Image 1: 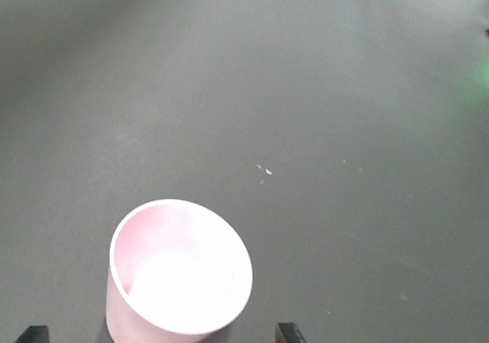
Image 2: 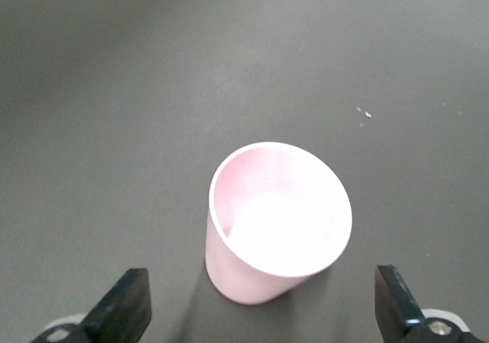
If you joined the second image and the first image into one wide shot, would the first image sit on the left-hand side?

No.

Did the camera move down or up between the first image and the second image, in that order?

Down.

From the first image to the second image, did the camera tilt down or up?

Down.

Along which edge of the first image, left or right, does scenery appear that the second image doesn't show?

Right.

